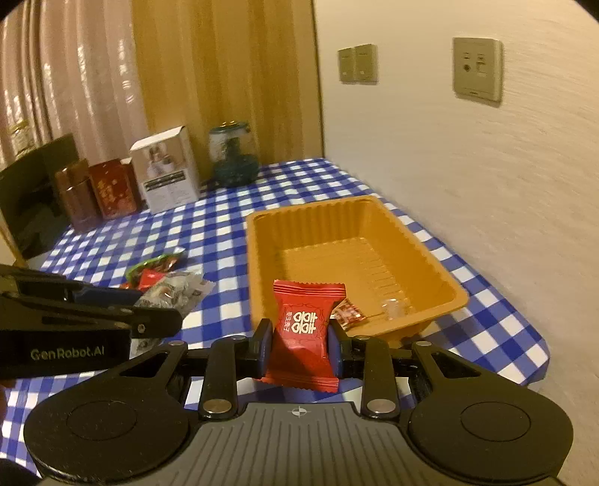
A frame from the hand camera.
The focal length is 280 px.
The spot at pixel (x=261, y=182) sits 712 millimetres from the camera.
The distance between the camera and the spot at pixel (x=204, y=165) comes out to 747 millimetres.
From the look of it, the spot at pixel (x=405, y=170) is 481 millimetres from the camera.
